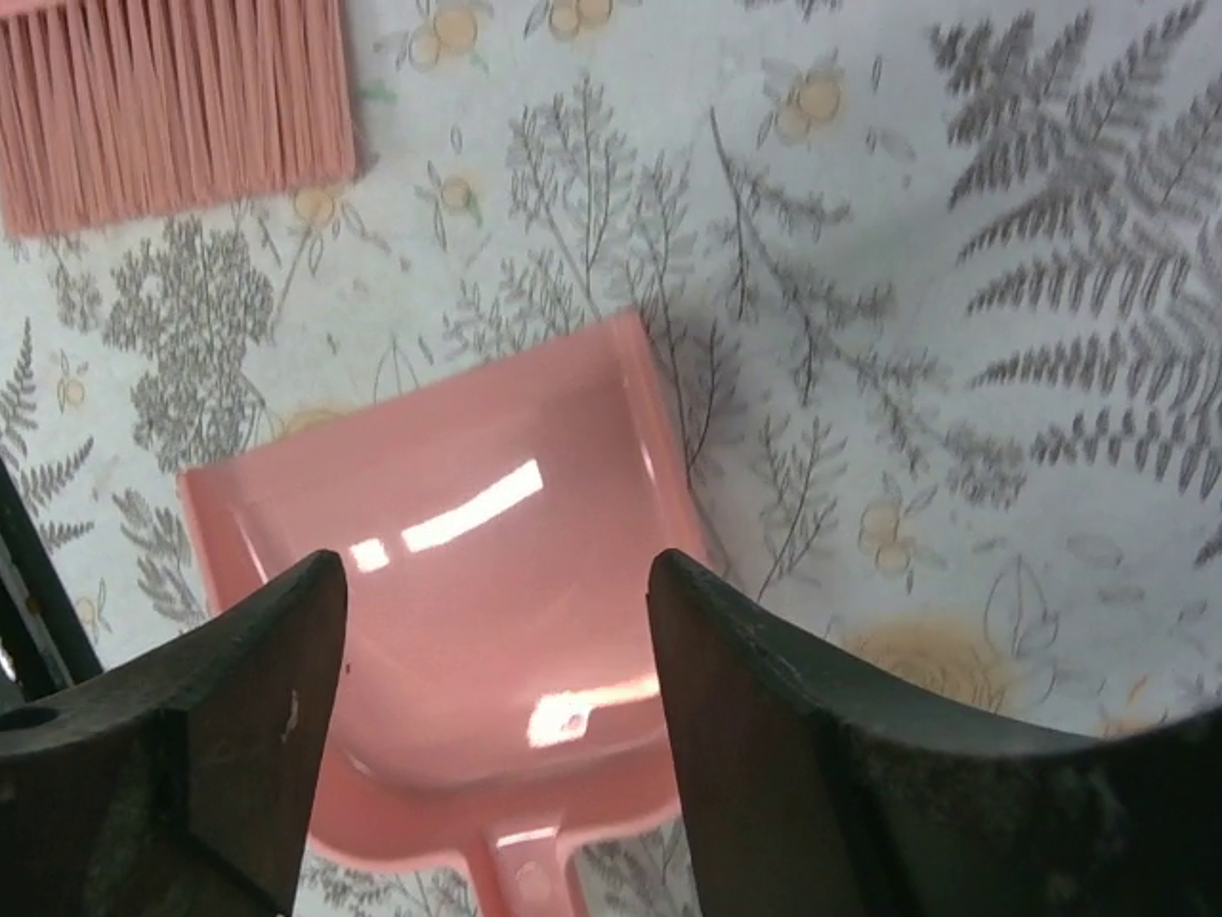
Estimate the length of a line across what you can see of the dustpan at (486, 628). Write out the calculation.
True span ≈ 13.1 cm
Opposite edges: (402, 399), (570, 858)
Span in pixels = sqrt((570 - 402)^2 + (858 - 399)^2) = 489 px
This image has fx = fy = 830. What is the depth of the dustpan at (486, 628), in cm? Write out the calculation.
Depth = focal length * true span / span in pixels = 830 * 13.1 / 489 = 22.2 cm
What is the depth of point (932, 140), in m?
0.20
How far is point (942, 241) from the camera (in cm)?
19.8
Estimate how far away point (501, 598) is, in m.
0.24
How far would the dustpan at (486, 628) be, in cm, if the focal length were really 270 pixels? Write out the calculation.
Depth = focal length * true span / span in pixels = 270 * 13.1 / 489 = 7.2 cm
